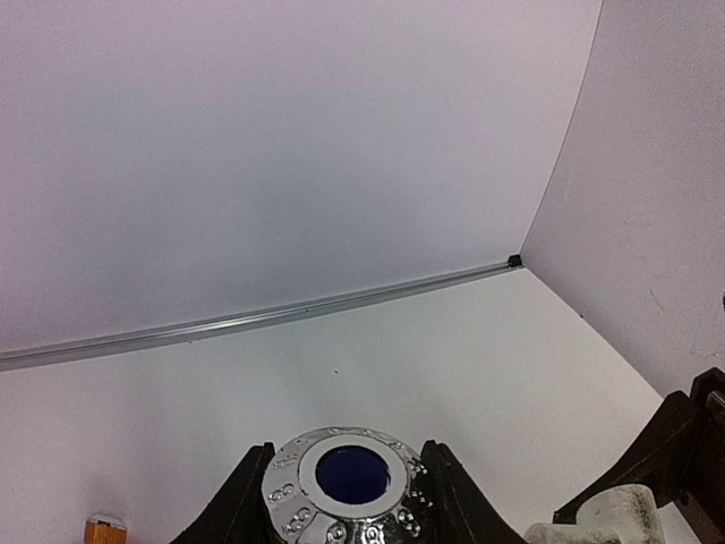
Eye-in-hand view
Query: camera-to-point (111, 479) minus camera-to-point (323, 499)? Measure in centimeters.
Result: 22.5 centimetres more distance.
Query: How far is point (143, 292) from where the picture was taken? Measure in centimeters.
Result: Around 44.6 centimetres.
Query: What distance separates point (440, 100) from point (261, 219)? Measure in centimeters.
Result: Estimated: 28.3 centimetres.
